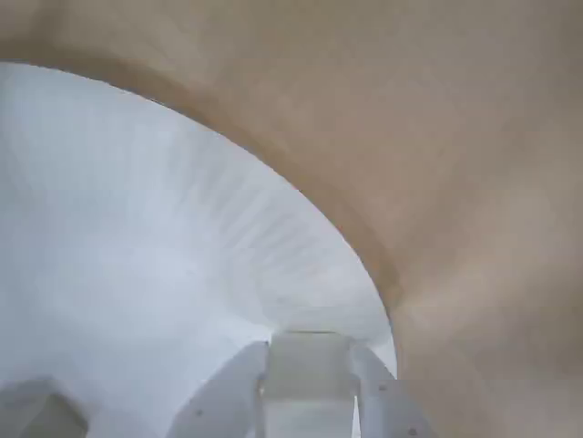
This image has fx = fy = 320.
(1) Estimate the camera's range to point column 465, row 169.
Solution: 84 mm
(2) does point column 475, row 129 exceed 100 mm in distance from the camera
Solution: No
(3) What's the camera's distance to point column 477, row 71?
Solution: 74 mm
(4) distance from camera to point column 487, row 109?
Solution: 77 mm
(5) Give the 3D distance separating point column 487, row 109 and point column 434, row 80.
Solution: 16 mm
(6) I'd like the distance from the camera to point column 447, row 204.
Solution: 88 mm
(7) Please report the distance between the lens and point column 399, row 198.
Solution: 87 mm
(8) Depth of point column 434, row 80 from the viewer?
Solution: 74 mm
